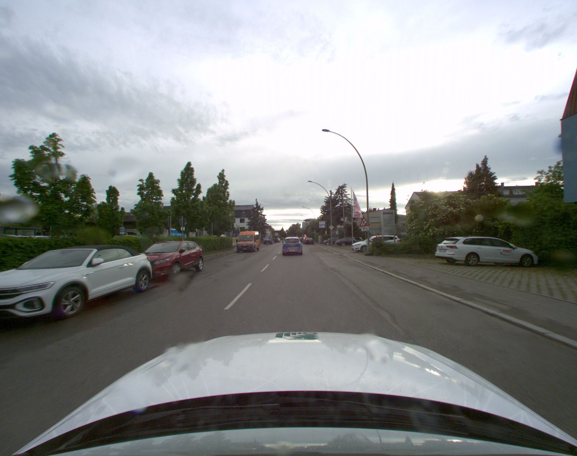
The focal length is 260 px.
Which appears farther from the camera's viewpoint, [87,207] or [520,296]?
[87,207]

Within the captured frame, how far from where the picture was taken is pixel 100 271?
6.46 m

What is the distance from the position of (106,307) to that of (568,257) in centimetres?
1811

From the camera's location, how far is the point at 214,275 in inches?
439

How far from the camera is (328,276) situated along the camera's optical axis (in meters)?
9.59

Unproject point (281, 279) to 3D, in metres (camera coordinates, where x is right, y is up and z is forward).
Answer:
(-0.25, -1.83, 9.29)

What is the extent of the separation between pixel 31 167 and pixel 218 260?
37.3 ft

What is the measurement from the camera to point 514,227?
14.2m

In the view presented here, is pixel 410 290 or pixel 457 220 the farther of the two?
pixel 457 220

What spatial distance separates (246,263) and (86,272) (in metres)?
10.2

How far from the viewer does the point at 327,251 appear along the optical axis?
82.9ft

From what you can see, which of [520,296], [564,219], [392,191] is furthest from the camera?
[392,191]

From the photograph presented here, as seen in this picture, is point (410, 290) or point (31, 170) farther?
point (31, 170)

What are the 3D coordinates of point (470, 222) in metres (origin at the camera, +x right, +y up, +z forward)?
(13.08, 0.40, 18.12)

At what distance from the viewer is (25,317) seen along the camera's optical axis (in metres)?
4.92

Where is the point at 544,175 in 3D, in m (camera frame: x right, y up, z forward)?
(39.64, 8.04, 39.16)

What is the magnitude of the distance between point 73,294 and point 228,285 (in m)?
3.92

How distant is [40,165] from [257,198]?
64.5 m

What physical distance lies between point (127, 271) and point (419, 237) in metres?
17.9

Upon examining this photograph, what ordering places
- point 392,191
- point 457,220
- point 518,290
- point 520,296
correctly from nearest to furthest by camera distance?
point 520,296 → point 518,290 → point 457,220 → point 392,191

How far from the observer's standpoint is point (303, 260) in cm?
1632

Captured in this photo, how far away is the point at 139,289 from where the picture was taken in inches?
317

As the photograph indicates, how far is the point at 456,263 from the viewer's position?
42.1 feet
